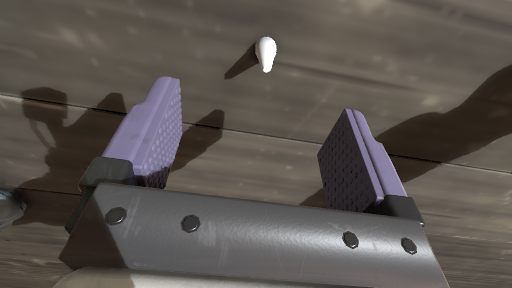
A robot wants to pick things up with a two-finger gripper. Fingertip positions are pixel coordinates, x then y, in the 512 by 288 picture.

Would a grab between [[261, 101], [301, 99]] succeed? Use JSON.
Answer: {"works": false, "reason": "misses"}

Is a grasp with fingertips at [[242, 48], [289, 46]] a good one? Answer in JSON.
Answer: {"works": true}

